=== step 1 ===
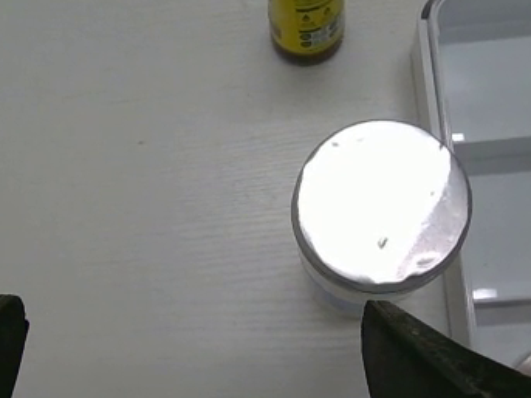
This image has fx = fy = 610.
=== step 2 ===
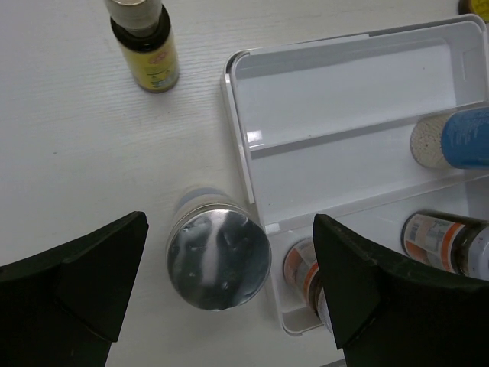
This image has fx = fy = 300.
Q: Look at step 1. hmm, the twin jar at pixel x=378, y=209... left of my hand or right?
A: right
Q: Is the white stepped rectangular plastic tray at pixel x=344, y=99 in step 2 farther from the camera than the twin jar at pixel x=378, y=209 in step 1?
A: yes
